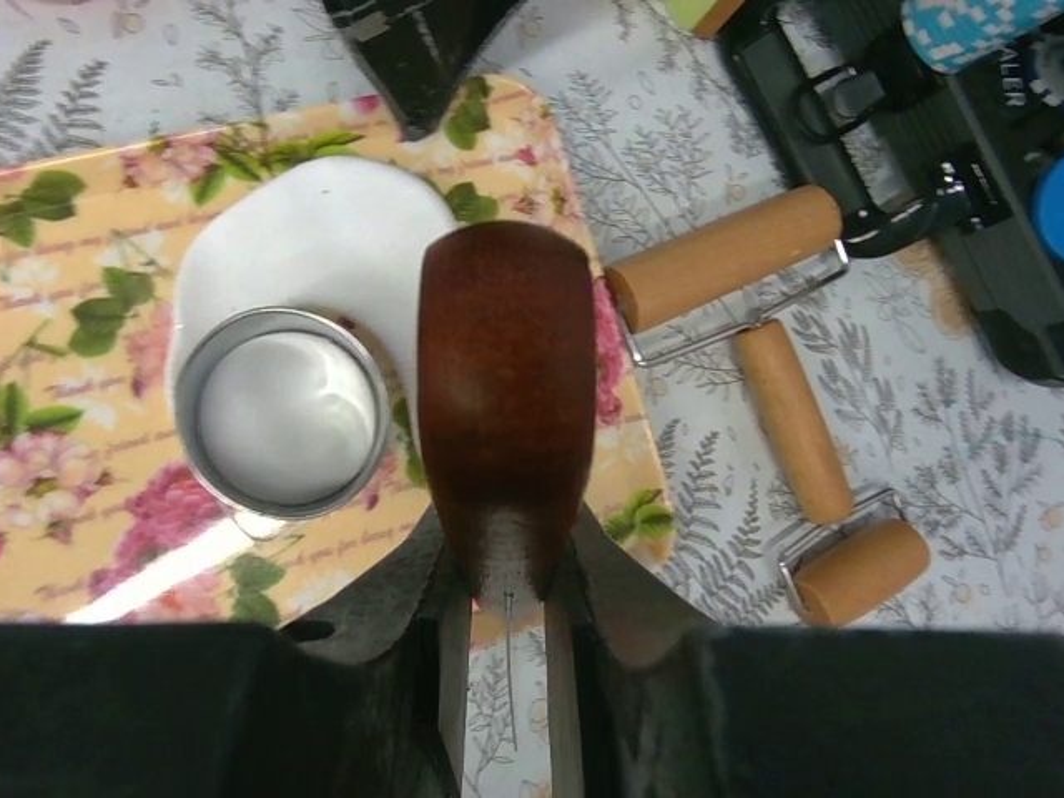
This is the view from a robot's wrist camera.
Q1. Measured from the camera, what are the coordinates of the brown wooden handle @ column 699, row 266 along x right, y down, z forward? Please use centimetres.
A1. [7.6, -5.7, 29.1]

